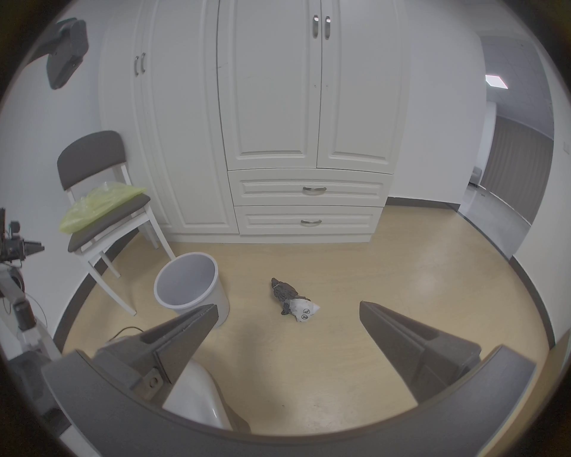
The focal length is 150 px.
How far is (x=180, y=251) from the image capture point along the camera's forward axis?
0.862 metres

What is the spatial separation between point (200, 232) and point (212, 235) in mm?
76

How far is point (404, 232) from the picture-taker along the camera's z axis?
1000mm

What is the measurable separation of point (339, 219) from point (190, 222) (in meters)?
0.856

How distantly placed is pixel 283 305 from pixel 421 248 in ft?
3.318

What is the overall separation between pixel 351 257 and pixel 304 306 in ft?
1.470

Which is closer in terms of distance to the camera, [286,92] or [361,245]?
[286,92]

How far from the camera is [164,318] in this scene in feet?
1.664

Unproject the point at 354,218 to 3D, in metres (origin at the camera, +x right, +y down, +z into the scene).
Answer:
(0.380, -0.062, 0.797)

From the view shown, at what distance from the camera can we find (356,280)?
2.276ft

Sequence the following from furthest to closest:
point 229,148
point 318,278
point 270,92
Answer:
point 318,278
point 229,148
point 270,92

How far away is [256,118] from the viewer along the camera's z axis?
1.700ft

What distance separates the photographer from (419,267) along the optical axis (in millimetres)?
726

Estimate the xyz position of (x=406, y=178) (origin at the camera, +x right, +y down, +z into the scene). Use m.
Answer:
(1.171, -0.491, 1.192)

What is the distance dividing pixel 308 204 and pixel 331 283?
0.399m

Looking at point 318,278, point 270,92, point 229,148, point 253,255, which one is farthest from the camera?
point 253,255

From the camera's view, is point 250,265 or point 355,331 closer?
point 355,331

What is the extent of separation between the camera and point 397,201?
1.326 meters

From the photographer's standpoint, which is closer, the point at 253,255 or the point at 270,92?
the point at 270,92

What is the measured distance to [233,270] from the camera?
29.93 inches

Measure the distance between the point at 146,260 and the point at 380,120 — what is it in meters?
1.494

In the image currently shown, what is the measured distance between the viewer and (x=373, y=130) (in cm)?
52.8

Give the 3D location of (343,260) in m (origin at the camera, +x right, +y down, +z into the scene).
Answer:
(0.321, 0.169, 0.806)
